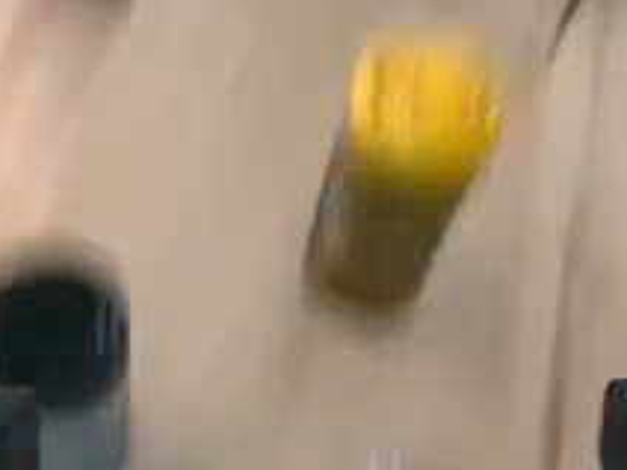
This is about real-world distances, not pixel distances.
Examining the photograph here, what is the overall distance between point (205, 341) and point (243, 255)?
58mm

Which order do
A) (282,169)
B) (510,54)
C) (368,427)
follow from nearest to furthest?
(368,427), (282,169), (510,54)

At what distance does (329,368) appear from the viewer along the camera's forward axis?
1.688 ft

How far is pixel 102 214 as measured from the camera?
542 mm

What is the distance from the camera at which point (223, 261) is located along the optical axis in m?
0.538

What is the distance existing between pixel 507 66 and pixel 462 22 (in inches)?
1.76

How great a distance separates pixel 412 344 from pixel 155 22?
0.268 m

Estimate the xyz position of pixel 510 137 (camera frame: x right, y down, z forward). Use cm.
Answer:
(12.1, -6.1, 61.2)

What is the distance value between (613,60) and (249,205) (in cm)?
27.4

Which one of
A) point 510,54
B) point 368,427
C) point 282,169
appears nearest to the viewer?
point 368,427

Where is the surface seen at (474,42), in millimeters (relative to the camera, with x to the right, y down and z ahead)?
(105, -127, 649)

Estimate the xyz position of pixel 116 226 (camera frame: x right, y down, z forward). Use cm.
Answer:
(-11.3, -0.5, 53.9)

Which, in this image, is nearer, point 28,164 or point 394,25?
point 28,164

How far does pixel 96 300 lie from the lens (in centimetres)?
30.7

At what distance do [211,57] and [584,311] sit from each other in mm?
274

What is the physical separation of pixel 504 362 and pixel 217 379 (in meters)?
0.158

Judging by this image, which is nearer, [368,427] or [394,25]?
[368,427]

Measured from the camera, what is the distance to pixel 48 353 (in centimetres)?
30.1

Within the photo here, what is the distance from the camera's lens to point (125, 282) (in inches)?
20.57

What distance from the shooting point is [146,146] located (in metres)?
0.570

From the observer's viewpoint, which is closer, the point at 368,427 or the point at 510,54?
the point at 368,427

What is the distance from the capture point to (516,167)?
60.2cm

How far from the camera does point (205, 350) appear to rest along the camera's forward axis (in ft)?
1.670
